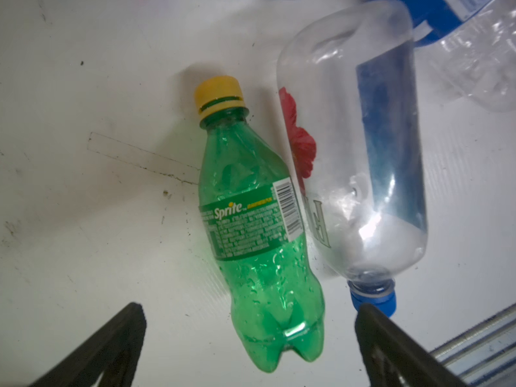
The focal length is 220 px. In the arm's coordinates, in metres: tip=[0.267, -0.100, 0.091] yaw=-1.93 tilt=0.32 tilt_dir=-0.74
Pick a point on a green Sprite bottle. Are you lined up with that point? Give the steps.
Green Sprite bottle: pixel (253, 234)
Spot straight below the gripper: (243, 283)
Offset right in the image ≈ 0.006 m
Offset up in the image ≈ 0.027 m
Image right, in the arm's axes = (cos(yaw), sin(yaw)) = (cos(-1.93), sin(-1.93)) = (-0.352, -0.936)
Image up, in the arm's axes = (-sin(yaw), cos(yaw)) = (0.936, -0.352)
Move = offset right * image right + offset up * image up = 0.006 * (-0.352, -0.936) + 0.027 * (0.936, -0.352) = (0.023, -0.015) m
New position = tip + move = (0.267, -0.100) + (0.023, -0.015) = (0.290, -0.115) m
Distance to move = sqrt(0.023^2 + (-0.015)^2) = 0.027 m
Lined up (within 0.02 m)? 0.027 >= 0.02, so no
